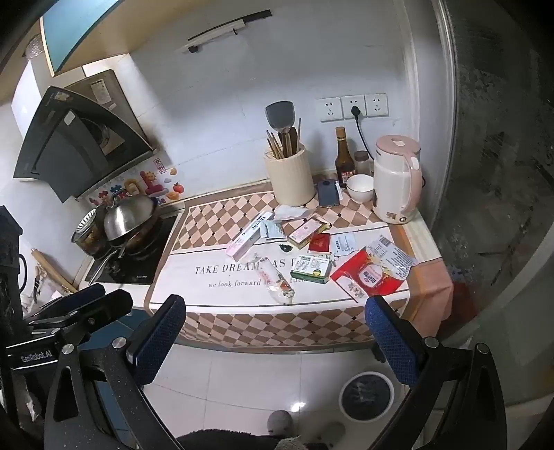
Input: How far does the surface at 430,136 lie from the point of view of this shot in centimeters?
Output: The scene depth at the surface at 430,136 is 49.2 centimetres.
Input: Let me know the depth of the surface at 370,241. (in centimeters)
Output: From the viewpoint of this photo, the surface at 370,241 is 57.5 centimetres away.
Input: Give me the range from the camera to the surface at 418,249. (in centimeters)
Output: The camera is separated from the surface at 418,249 by 51.0 centimetres.
Input: Looking at this photo, what's the depth of the surface at 185,222 in centimeters?
Output: From the lens, the surface at 185,222 is about 90.5 centimetres away.
Input: The surface at 189,276 is how far from the camera in centimeters?
Output: Seen from the camera, the surface at 189,276 lies at a depth of 67.5 centimetres.
Input: What is the distance between the camera and the surface at 243,219 in centimeters?
Output: Looking through the camera, the surface at 243,219 is about 79.5 centimetres away.
Input: Checking: how far is the surface at 384,259 from my camera right now in centimeters?
Output: The estimated depth of the surface at 384,259 from the camera is 51.9 centimetres.
Input: Give the 3D distance separating the surface at 189,276 and the surface at 384,259. (in centimeters)
Output: distance from the surface at 189,276 to the surface at 384,259 is roughly 60.8 centimetres
